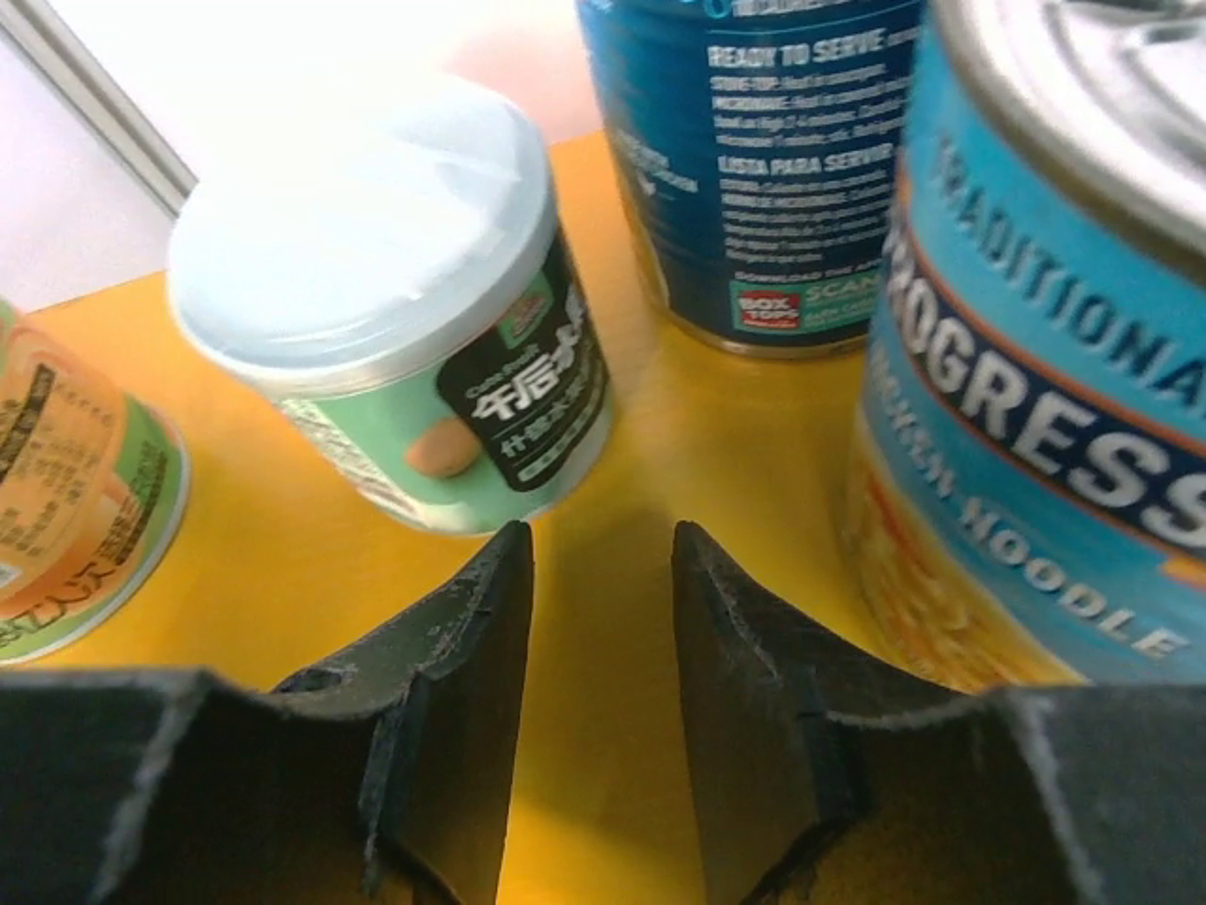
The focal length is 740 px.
Which direction, left or right, is a sideways-moving arm going if it passes over the green small can @ (396, 300) before the blue Progresso can @ (1054, 378)? right
Would the green small can @ (396, 300) need a longer hook than the blue Progresso can @ (1054, 378) to pull it in to the camera? yes
If the arm on the image's right takes whichever of the two is further right, which does it take, the blue Progresso can @ (1054, 378) or the green small can @ (396, 300)? the blue Progresso can
